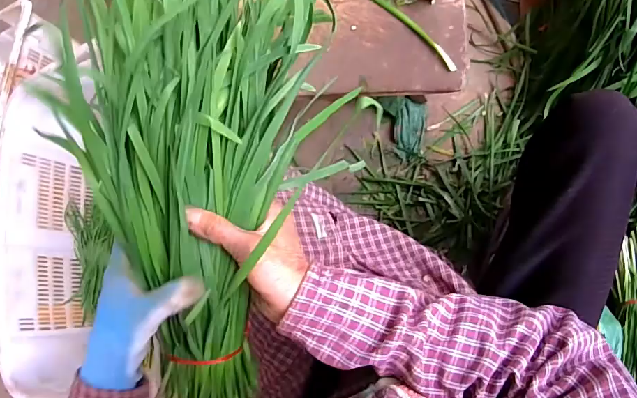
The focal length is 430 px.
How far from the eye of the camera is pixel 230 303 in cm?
34.3

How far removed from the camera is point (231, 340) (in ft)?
1.190

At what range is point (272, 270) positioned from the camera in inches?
12.02

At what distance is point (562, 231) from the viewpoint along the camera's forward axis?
14.03 inches

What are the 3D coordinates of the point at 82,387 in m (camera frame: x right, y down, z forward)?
(-0.185, 0.156, 0.284)

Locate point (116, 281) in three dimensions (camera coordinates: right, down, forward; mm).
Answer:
(-162, 68, 315)

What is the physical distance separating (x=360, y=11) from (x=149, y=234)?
1.120ft

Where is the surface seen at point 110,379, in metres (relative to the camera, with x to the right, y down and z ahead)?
(-0.164, 0.149, 0.296)

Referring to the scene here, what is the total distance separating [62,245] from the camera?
84.3 cm

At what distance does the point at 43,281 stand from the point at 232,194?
0.730 m

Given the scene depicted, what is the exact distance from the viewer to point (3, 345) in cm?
64.4

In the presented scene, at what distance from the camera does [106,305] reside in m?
0.308

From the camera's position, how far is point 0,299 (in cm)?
67.1

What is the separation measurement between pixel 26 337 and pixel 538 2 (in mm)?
1248

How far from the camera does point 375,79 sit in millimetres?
441
